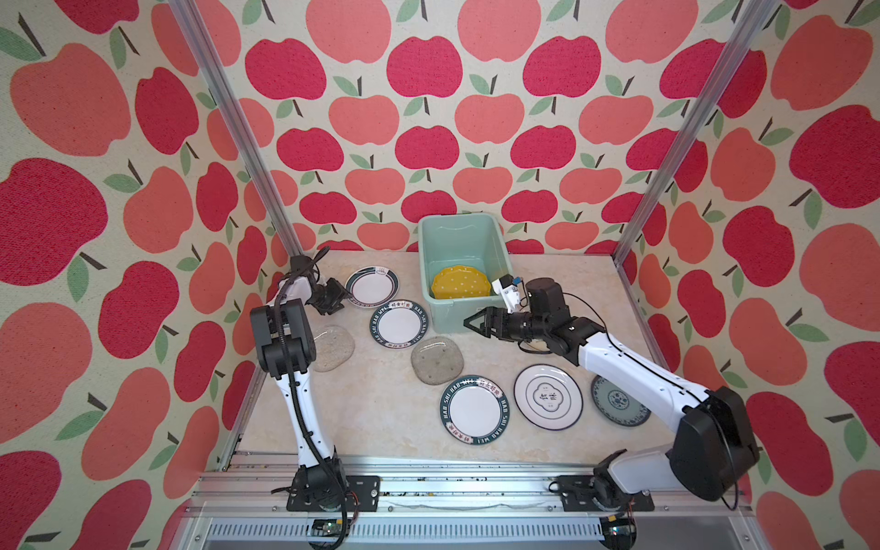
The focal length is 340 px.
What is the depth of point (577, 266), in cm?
121.4
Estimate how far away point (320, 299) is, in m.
0.95
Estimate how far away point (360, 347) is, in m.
1.00
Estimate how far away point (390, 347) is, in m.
0.98
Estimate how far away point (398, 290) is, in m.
1.11
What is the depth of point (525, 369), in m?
0.94
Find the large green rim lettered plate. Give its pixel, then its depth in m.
(475, 409), 0.871 m
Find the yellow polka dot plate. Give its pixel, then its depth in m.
(453, 283), 1.141 m
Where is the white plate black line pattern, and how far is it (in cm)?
(547, 396), 89.5 cm
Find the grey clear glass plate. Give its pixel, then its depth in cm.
(436, 360), 97.4 cm
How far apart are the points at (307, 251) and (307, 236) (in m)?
0.08
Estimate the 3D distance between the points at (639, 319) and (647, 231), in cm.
29.8
